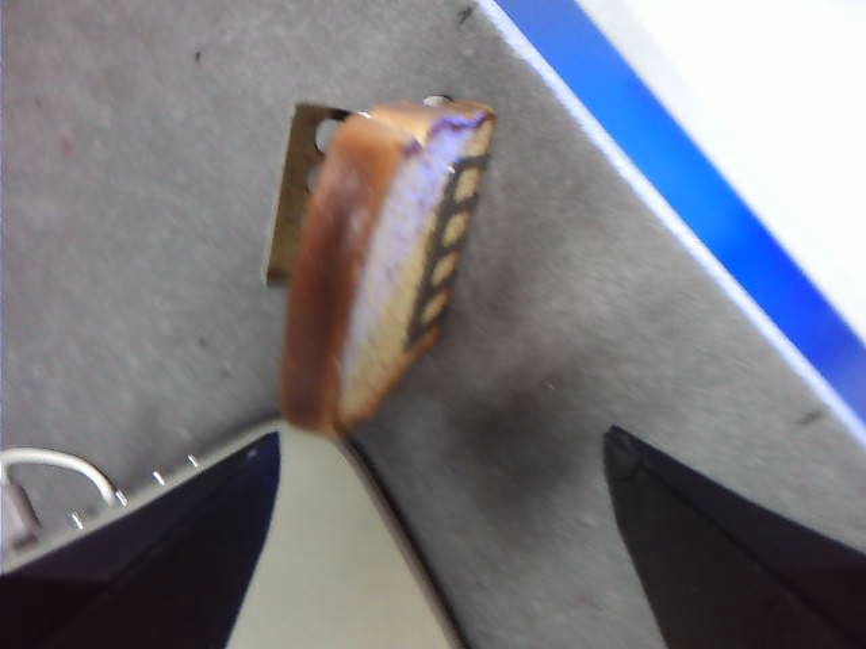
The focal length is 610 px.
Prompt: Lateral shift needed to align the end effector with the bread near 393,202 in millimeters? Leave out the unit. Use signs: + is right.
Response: -15

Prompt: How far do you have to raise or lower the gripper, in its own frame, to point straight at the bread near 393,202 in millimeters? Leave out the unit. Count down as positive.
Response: -43

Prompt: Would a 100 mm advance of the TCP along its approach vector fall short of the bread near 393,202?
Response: Nope.

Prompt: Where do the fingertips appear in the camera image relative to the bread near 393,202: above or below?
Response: Below.

